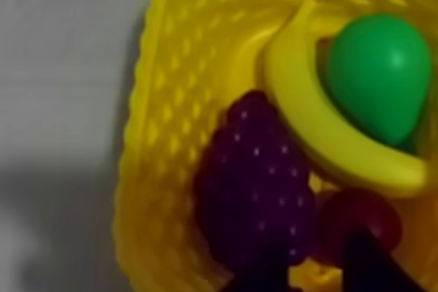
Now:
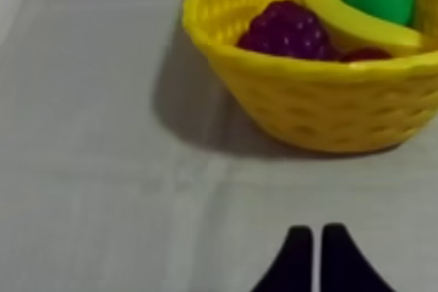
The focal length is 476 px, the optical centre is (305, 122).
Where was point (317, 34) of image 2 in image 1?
[302, 196]
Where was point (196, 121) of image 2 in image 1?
hidden
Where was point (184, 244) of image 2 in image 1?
out of view
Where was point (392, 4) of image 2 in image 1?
[397, 115]
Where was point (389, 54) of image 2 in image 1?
[390, 204]
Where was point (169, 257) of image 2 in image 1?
out of view
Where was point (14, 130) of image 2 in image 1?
out of view
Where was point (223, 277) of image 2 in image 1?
out of view
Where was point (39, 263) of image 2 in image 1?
out of view
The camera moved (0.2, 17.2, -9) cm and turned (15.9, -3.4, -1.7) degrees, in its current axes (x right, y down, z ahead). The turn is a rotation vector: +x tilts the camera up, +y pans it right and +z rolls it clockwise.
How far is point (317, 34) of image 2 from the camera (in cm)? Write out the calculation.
Match in image 1: (302, 196)
Lens distortion: small
Corrected for the turn = (302, 196) rotated by (-15.9, 3.4, 1.7) degrees = (327, 342)
Parallax in y = 342 − 34 = 308 px
Pixels from centre = 342 − 122 = 220 px
Depth = (focal length × move down − pixels from centre × move ahead) ÷ parallax = (476 × 17.2 − 220 × (-9)) ÷ 308 = (8187.2 − (-1980)) ÷ 308 = 10167.2 ÷ 308 = 33.0 cm
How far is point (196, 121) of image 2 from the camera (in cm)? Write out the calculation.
Match in image 1: hidden, so can't triangulate
Depth ≈ 35.8 cm
